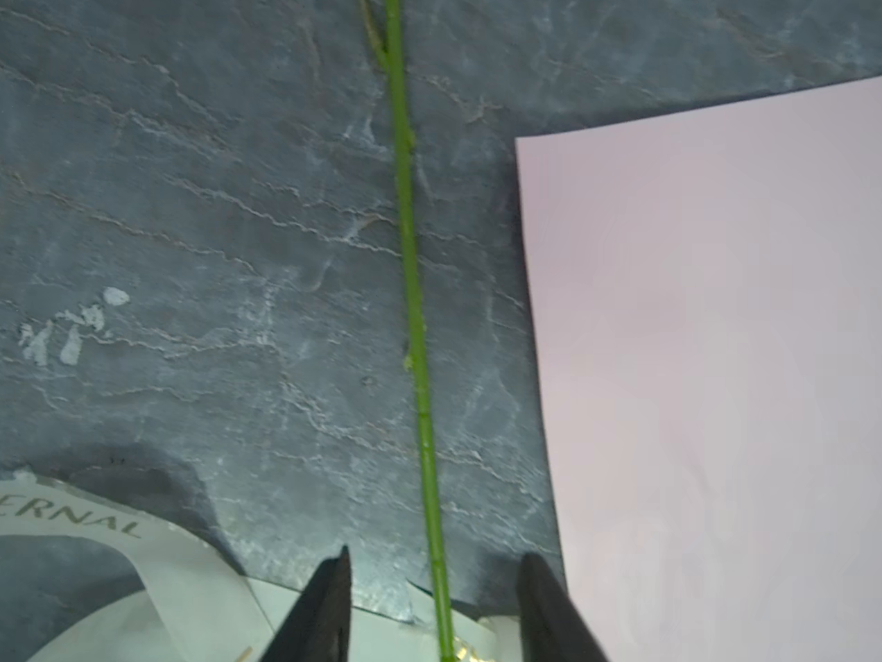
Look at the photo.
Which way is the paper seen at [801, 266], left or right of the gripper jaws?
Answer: Easy: right.
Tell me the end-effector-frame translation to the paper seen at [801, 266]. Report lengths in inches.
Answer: Shift 5.8 inches right, 0.9 inches up and 4.2 inches forward.
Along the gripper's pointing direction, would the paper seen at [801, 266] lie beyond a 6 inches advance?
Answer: no
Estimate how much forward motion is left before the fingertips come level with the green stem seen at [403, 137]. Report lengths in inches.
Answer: Estimated 4.0 inches.
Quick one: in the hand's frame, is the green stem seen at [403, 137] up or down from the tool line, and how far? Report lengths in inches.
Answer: The gripper should go 2.7 inches up.
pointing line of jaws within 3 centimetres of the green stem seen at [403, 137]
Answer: no
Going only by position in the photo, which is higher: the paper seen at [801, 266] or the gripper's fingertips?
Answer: In the photo, the paper seen at [801, 266] appears higher than the gripper's fingertips.
